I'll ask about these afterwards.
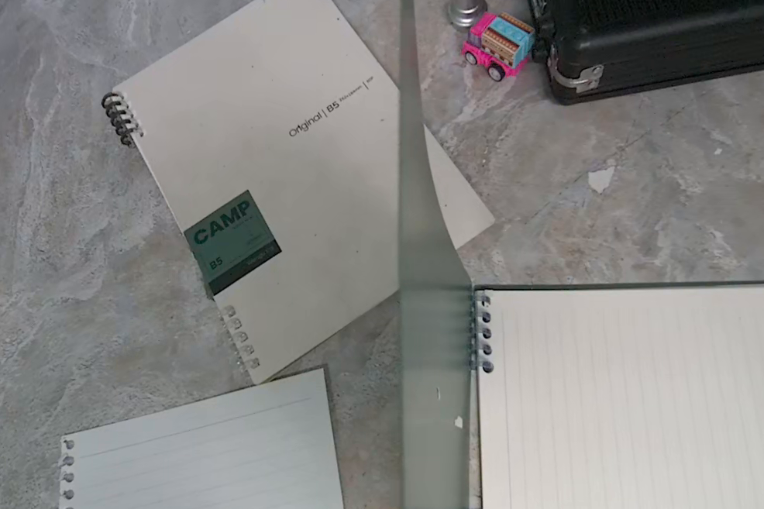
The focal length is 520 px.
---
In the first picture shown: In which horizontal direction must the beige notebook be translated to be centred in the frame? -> Right.
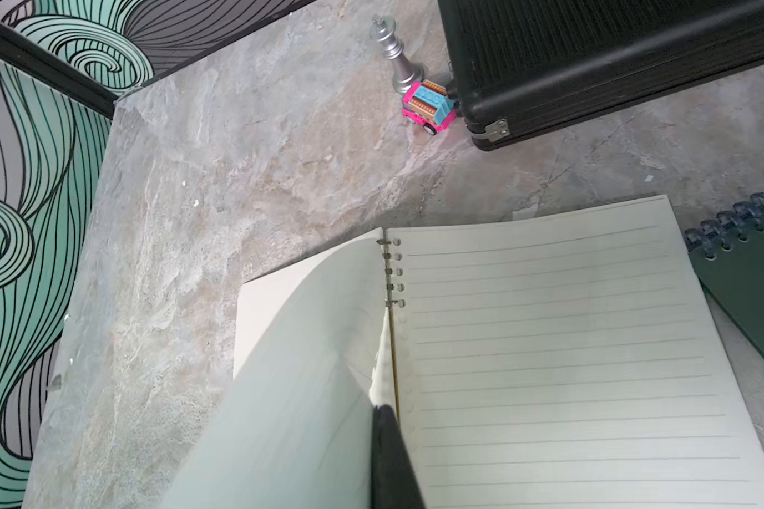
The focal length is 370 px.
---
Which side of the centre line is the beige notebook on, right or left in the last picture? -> Right.
